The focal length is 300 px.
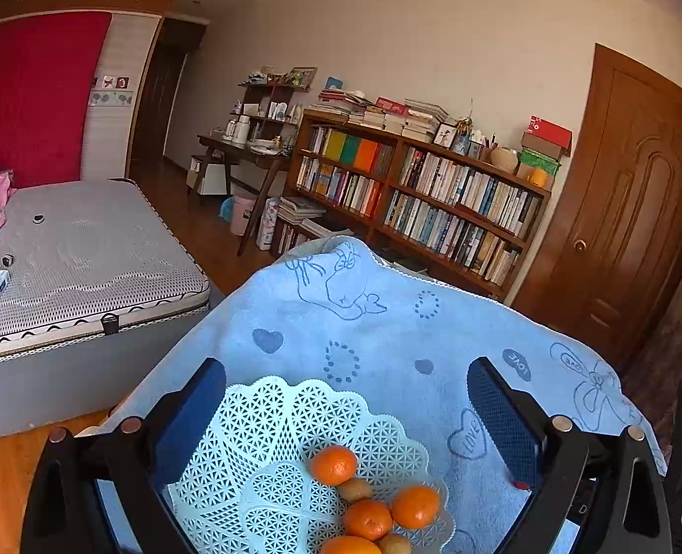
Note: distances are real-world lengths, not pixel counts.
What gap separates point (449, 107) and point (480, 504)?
68.61 inches

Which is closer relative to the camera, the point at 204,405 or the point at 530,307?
the point at 204,405

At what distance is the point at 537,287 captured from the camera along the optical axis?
1343mm

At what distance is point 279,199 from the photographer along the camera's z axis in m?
2.175

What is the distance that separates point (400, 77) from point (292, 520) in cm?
204.9

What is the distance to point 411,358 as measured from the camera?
16.16 inches

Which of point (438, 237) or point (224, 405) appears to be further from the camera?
point (438, 237)

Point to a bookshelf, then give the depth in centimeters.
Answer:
(421, 190), 152.0 centimeters

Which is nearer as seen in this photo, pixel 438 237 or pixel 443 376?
pixel 443 376

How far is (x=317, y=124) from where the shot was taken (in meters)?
1.885

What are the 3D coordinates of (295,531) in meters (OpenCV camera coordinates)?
(-0.035, 0.192, 0.166)

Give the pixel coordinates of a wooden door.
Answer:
[631,210]

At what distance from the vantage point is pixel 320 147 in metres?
1.934

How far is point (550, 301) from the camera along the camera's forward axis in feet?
4.268

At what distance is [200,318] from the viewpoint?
102.0 centimetres

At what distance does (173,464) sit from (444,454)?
301 mm

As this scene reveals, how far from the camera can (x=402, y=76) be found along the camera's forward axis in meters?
1.562

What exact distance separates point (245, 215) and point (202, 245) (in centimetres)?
46.3

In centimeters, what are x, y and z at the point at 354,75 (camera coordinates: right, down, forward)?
(9.3, -142.2, 179.4)

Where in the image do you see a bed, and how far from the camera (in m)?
(86,249), 0.919 m
